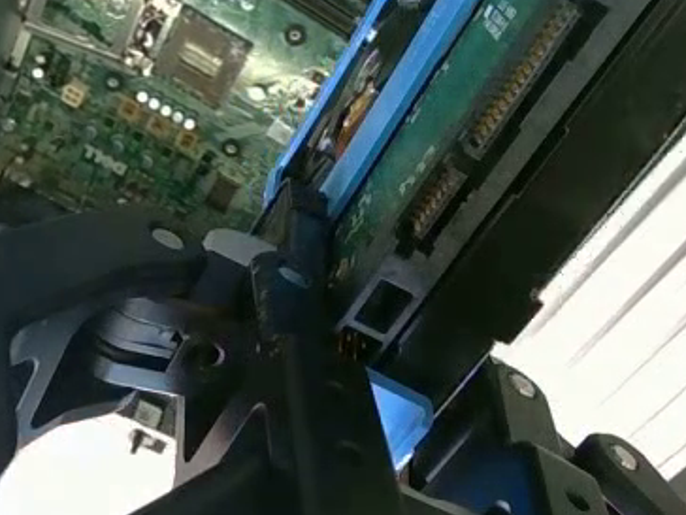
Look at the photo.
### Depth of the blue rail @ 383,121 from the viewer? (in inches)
5.8 inches

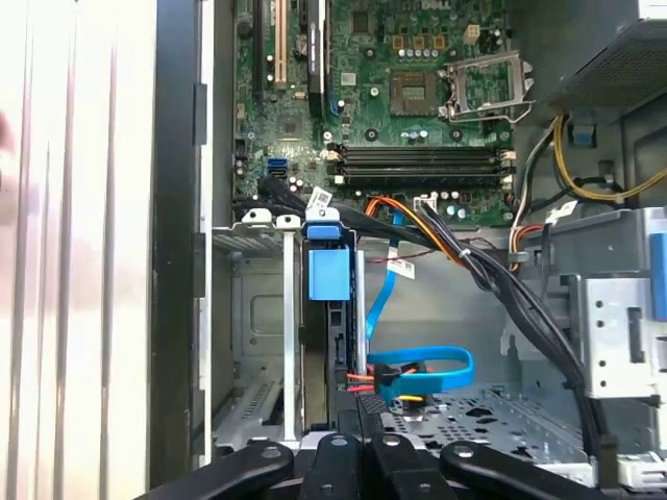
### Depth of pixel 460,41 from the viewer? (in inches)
14.6 inches

